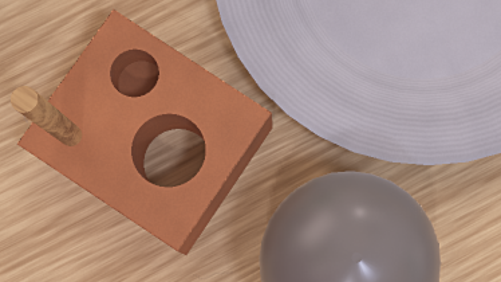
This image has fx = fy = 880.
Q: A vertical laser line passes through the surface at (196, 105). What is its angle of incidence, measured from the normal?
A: Around 0°.
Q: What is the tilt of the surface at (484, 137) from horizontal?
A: Around 15°.
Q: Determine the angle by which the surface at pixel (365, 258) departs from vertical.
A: Around 83°.
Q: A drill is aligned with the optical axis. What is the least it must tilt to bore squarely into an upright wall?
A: Around 80°.
